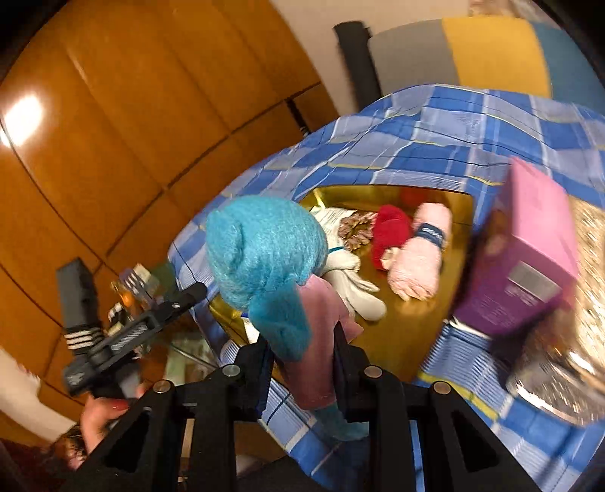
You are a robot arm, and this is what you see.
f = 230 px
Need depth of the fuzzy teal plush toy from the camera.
9.5 cm
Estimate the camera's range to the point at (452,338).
17.9 cm
